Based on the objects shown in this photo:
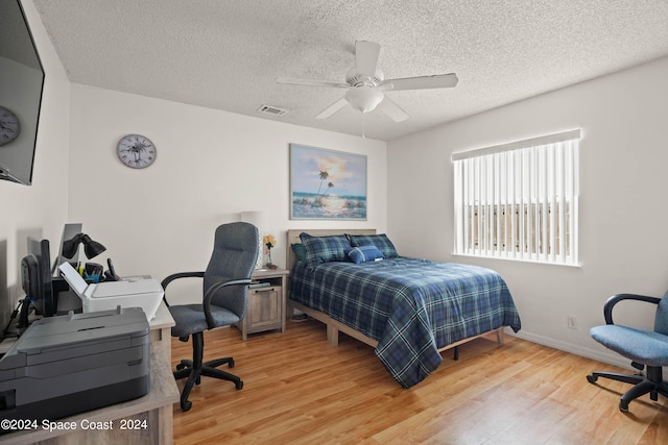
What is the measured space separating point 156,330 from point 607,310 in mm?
3066

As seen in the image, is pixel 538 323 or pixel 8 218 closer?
pixel 8 218

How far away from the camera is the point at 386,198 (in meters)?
5.04

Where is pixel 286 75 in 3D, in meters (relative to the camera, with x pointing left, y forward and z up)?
(0.41, 2.77, 1.27)

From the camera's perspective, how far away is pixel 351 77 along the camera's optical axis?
7.02ft

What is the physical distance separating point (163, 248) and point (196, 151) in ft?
3.59

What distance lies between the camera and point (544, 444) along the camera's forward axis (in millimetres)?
1757

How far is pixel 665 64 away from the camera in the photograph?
2.45 m

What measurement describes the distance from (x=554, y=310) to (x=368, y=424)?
2.30 meters

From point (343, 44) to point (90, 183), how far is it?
261 centimetres

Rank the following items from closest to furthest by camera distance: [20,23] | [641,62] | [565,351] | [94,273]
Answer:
1. [20,23]
2. [94,273]
3. [641,62]
4. [565,351]

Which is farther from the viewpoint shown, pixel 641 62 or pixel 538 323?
pixel 538 323

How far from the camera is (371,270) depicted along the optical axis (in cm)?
317

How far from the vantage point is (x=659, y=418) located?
1981 millimetres

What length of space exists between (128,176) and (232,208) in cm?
105

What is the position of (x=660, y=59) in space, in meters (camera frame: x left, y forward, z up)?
(-2.51, 2.47, 1.25)

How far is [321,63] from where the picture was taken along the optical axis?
2.53 m

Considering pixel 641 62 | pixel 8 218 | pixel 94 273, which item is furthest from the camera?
pixel 641 62

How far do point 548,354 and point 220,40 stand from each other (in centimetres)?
379

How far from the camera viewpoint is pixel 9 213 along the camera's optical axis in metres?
1.48

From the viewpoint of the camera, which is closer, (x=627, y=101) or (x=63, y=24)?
(x=63, y=24)

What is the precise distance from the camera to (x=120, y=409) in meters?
0.89

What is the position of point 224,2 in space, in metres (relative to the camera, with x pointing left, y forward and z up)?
(0.64, 1.88, 1.29)
